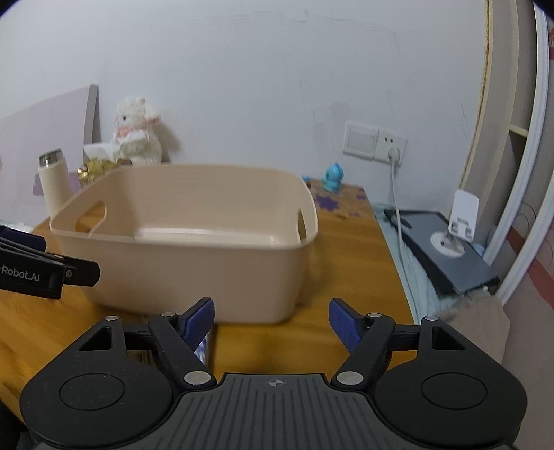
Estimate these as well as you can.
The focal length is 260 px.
From the viewpoint of this shot, is the surface at (429, 105) under 200 mm away?
No.

depth from camera for the surface at (428, 298)
That's 459 mm.

Is the surface at (100, 282) more in the foreground than the surface at (168, 403)?
No.

Which is nearer in depth, the surface at (298, 41) or the surface at (61, 263)?
The surface at (61, 263) is the nearer one.

Can you measure the surface at (61, 263) to the surface at (168, 403)?
I get 130 mm.

the depth at the surface at (376, 287)?
Maybe 354 mm.

